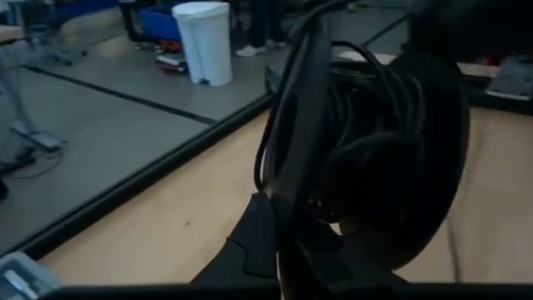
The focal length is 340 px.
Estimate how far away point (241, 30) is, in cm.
363.1
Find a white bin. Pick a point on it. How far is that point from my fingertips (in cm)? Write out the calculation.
Where the fingertips would meet: pixel (279, 215), depth ≈ 11.0 cm
White bin: pixel (202, 16), depth ≈ 257.1 cm
Ahead = object depth - fingertip depth = 257.1 - 11.0 = 246.1 cm
Right of the fingertips ≈ -35.8 cm
Down from the fingertips ≈ -107.3 cm
Total distance = √(ahead² + right² + down²) = √(246.1² + (-35.8)² + (-107.3)²) = 270.9 cm
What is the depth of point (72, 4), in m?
4.657
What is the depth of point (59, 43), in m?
4.274
